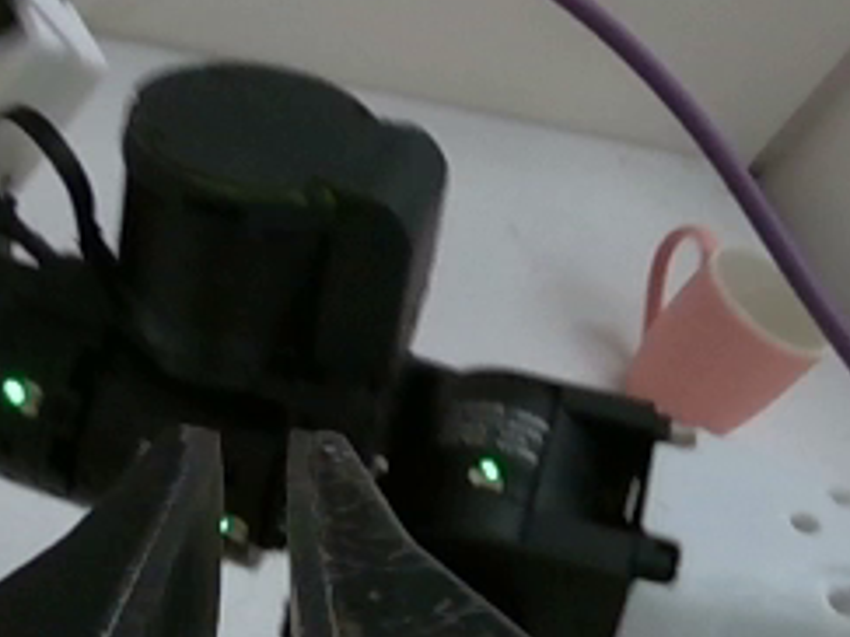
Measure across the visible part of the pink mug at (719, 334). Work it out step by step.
True span: about 9.8 cm
Edges: (649, 305), (807, 372)
Apparent span = sqrt((807 - 649)^2 + (372 - 305)^2) = 172 px
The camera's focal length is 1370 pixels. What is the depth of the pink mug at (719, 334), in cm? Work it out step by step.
Distance = focal length * true span / apparent span = 1370 * 9.8 / 172 = 78.1 cm
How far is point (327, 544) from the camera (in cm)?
10.5
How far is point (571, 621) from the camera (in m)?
0.288
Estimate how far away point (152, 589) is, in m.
0.097
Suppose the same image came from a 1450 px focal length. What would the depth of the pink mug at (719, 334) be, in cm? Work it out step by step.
Distance = focal length * true span / apparent span = 1450 * 9.8 / 172 = 82.6 cm
